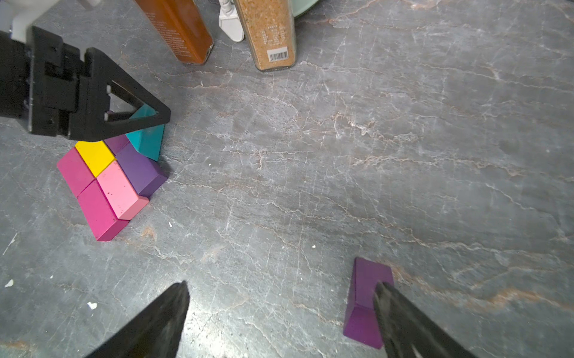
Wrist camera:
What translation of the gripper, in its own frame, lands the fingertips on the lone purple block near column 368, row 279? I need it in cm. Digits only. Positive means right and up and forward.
6.8, -4.8, 4.6

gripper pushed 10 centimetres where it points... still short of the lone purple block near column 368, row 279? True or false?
False

